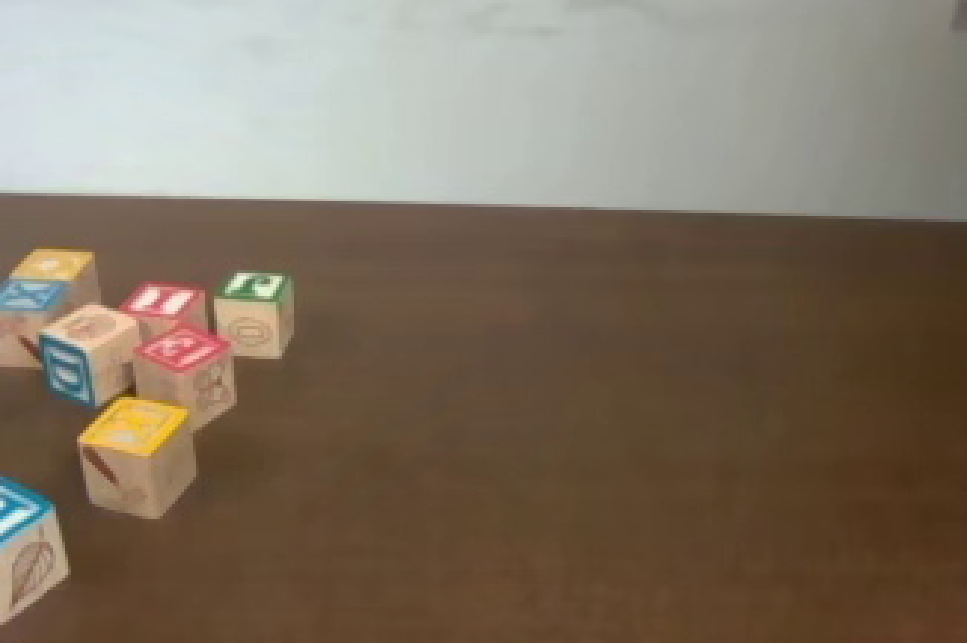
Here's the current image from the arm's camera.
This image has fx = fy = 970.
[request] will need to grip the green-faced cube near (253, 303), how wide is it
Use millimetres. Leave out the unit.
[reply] 35
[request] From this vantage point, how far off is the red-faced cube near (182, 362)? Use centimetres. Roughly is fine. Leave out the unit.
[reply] 40
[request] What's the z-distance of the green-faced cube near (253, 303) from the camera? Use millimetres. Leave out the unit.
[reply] 443
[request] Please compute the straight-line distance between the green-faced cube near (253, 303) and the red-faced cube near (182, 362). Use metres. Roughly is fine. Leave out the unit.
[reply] 0.06
